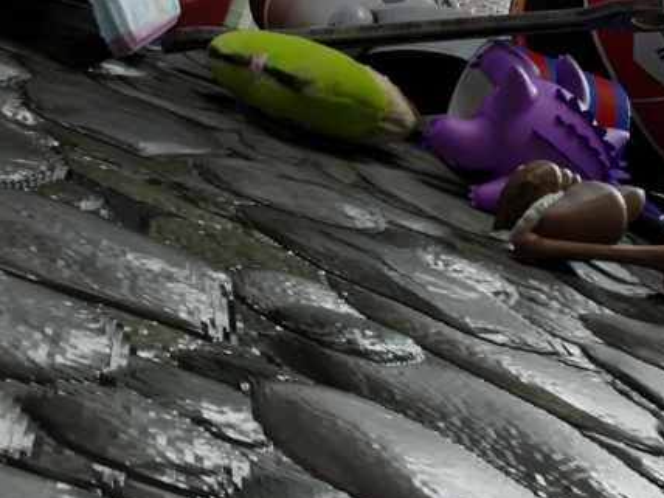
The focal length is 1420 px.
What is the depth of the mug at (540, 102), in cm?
79.8
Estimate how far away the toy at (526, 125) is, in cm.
70.3
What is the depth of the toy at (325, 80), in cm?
71.7
